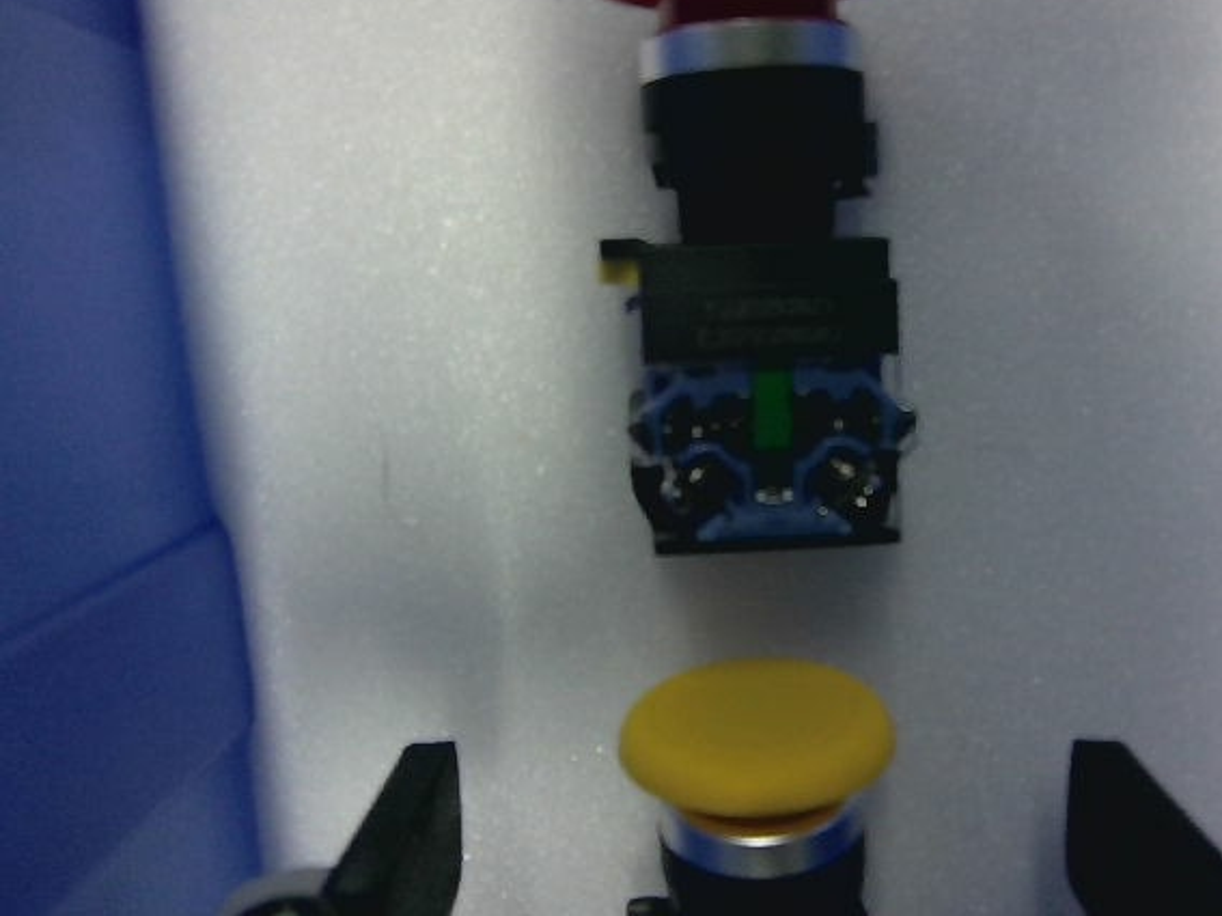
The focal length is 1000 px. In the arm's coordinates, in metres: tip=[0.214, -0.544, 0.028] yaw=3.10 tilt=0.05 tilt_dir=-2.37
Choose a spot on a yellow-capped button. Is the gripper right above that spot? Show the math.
Yellow-capped button: at (736, 738)
Going straight down, the gripper lands at: (772, 761)
Offset right in the image ≈ -0.007 m
Offset up in the image ≈ 0.013 m
Image right, in the arm's axes = (cos(yaw), sin(yaw)) = (cos(3.10), sin(3.10)) = (-0.999, 0.042)
Image up, in the arm's axes = (-sin(yaw), cos(yaw)) = (-0.042, -0.999)
Move = offset right × image right + offset up × image up = -0.007 × (-0.999, 0.042) + 0.013 × (-0.042, -0.999) = (0.006, -0.013) m
Goal = tip + move = (0.214, -0.544) + (0.006, -0.013) = (0.220, -0.557) m
Length of the move = √(0.006² + (-0.013)²) = 0.014 m
Lined up (within 0.02 m)? 0.014 < 0.02, so yes
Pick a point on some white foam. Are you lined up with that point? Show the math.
White foam: at (399, 70)
Going straight down, the gripper lands at: (772, 761)
Offset right in the image ≈ -0.054 m
Offset up in the image ≈ 0.109 m
Image right, in the arm's axes = (cos(yaw), sin(yaw)) = (cos(3.10), sin(3.10)) = (-0.999, 0.042)
Image up, in the arm's axes = (-sin(yaw), cos(yaw)) = (-0.042, -0.999)
Move = offset right × image right + offset up × image up = -0.054 × (-0.999, 0.042) + 0.109 × (-0.042, -0.999) = (0.049, -0.111) m
Goal = tip + move = (0.214, -0.544) + (0.049, -0.111) = (0.263, -0.655) m
Length of the move = √(0.049² + (-0.111)²) = 0.121 m
Lined up (within 0.02 m)? 0.121 ≥ 0.02, so no
